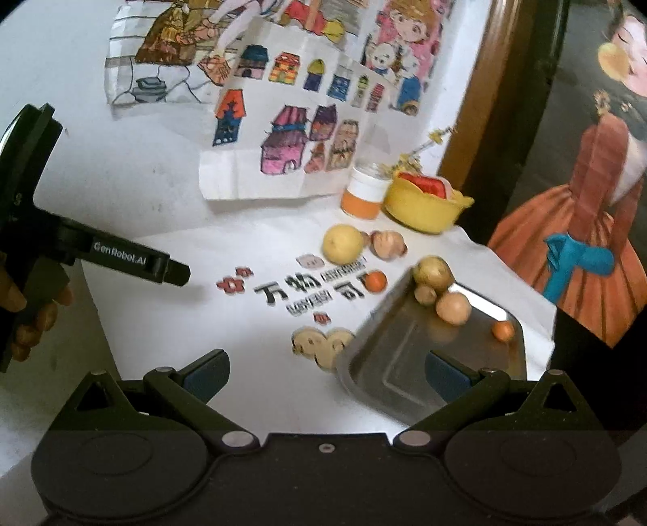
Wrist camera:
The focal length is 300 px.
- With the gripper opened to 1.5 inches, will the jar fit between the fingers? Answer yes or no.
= no
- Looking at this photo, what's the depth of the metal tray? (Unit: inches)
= 11.3
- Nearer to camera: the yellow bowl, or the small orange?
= small orange
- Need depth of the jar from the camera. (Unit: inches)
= 22.3
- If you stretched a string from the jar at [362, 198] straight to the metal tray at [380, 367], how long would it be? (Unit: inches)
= 14.6
